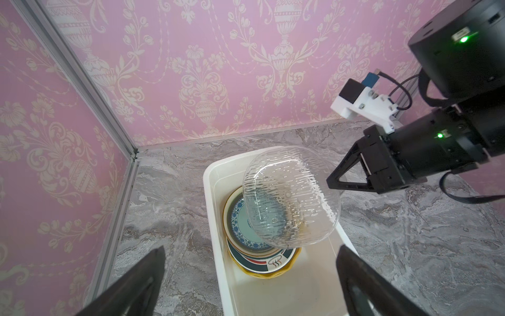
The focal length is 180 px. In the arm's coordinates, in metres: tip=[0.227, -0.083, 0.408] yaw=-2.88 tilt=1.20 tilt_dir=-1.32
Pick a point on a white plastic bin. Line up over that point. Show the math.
White plastic bin: pixel (306, 291)
Spot straight below the gripper: (245, 310)
Error right in the image ~ 0.141 m
Error up in the image ~ 0.029 m
Image right, in the arm's axes = (cos(yaw), sin(yaw)) = (cos(-2.88), sin(-2.88)) = (-0.966, -0.259)
Image up, in the arm's axes = (-sin(yaw), cos(yaw)) = (0.259, -0.966)
Move = error right * image right + error up * image up = 0.141 * (-0.966, -0.259) + 0.029 * (0.259, -0.966) = (-0.129, -0.065) m
Target = tip + move = (0.227, -0.083) + (-0.129, -0.065) = (0.098, -0.148) m
Distance to move = sqrt((-0.129)**2 + (-0.065)**2) = 0.144 m
Lined up already (within 0.02 m)? 0.144 >= 0.02, so no
